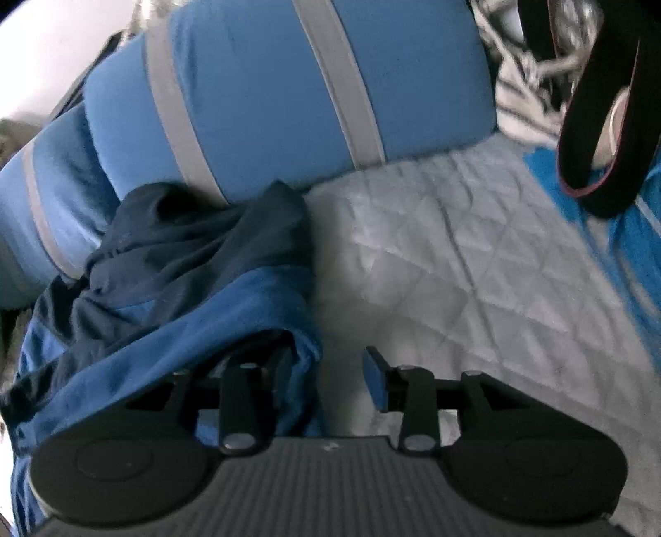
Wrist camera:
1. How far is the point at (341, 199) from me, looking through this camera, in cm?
32.3 cm from the camera.
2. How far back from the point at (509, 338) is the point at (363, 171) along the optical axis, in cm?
That's about 17.2 cm.
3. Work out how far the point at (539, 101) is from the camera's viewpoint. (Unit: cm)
23.8 cm from the camera.
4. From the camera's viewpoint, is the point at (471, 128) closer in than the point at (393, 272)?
no
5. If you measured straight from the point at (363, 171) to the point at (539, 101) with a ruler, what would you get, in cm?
~23.4 cm
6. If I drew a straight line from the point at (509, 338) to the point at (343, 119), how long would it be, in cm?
roughly 28.8 cm
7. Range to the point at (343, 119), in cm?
Looks like 32.4 cm.
